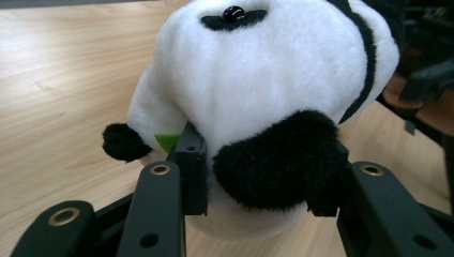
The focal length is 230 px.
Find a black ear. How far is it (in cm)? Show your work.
Position in the image: (125, 147)
Endpoints: (106, 127), (137, 158)
Size in pixels = √((137 − 106)² + (158 − 127)²) = 44 px
Actual size ≈ 2.4 cm
Distance from the camera = focal length × actual size ÷ size in pixels = 230 × 2.4 ÷ 44 = 12.5 cm
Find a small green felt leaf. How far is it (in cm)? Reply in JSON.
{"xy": [167, 139], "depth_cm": 12.3}
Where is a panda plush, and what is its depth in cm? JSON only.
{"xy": [269, 67], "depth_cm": 9.4}
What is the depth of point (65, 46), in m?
0.282
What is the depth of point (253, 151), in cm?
9.1
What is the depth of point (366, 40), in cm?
9.6
